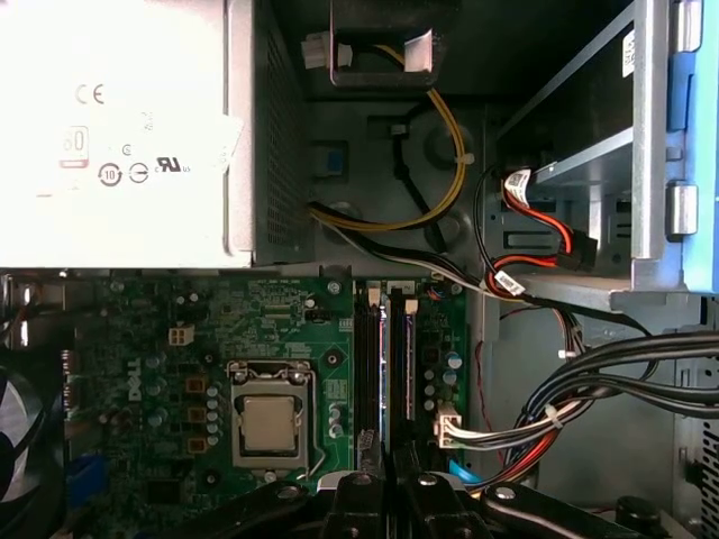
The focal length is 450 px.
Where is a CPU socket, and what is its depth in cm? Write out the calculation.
Location: (273, 407)
Endpoints: (271, 361), (271, 468)
Apparent span = 468 − 361 = 107 px
Real span ≈ 6.5 cm
Distance = focal length × real span / apparent span = 450 × 6.5 / 107 = 27.3 cm
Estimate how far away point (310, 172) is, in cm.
26.4
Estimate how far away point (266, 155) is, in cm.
14.2
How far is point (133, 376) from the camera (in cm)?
27.1
